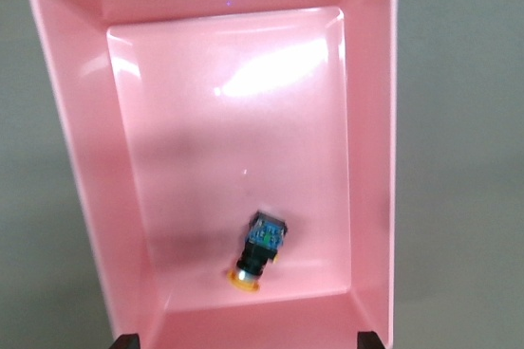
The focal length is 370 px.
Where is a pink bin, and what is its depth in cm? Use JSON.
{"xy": [221, 99], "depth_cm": 35.0}
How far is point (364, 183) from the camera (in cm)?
34.3
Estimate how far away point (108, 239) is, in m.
0.304
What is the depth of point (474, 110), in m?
0.370
